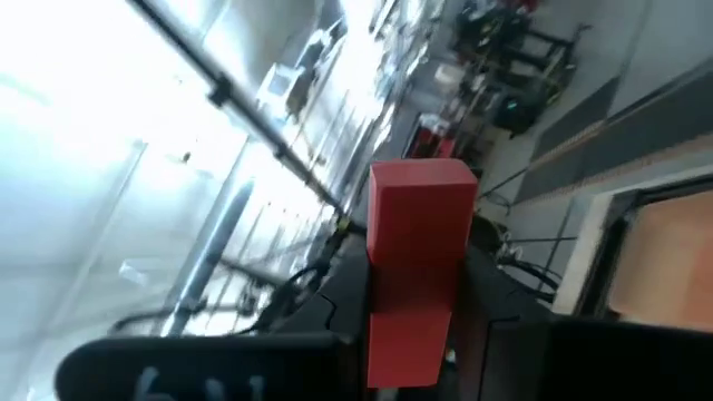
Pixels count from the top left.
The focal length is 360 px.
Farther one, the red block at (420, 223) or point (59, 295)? point (59, 295)
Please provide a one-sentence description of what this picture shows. A black gripper holds a red rectangular block, with a blurred, tilted view of an indoor space containing metal bars, cables and assorted equipment behind it.
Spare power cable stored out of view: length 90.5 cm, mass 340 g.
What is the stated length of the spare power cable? 90.5 cm
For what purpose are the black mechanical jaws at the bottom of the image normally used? Grasping and holding objects
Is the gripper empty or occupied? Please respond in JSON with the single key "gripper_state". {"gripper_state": "occupied"}
